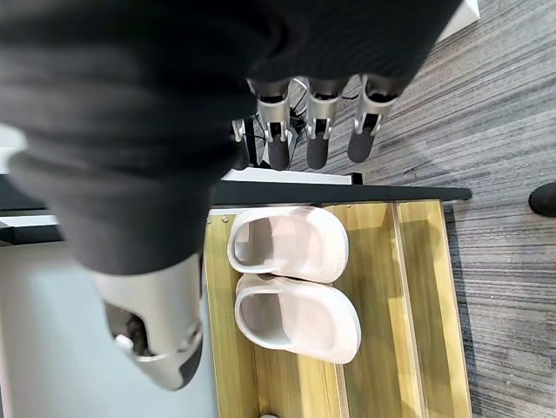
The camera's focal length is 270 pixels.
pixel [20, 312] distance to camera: 12 inches
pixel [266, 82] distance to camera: 3 inches
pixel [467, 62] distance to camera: 23 inches
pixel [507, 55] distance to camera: 21 inches
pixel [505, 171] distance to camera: 21 inches
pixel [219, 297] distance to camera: 17 inches
